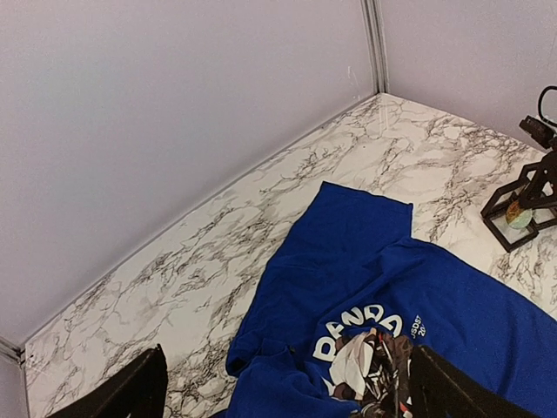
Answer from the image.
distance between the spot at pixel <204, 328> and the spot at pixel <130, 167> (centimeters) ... 32
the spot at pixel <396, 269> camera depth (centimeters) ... 35
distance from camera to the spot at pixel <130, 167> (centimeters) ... 49
